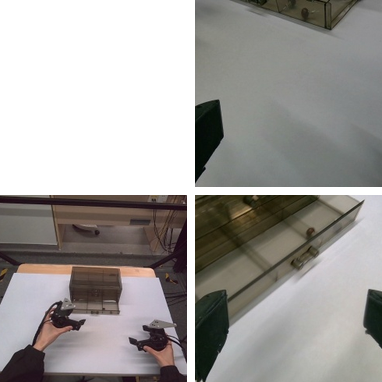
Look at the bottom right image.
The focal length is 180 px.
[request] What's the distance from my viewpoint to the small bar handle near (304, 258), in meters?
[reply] 0.185m, roughly.
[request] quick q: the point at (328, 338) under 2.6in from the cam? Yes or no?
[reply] No
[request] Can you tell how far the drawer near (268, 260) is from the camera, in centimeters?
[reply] It's roughly 20.0cm from the lens.
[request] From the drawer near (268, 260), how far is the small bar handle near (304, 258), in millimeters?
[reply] Somewhere around 42mm.
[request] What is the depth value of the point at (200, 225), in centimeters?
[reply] I'd estimate 15.3cm.
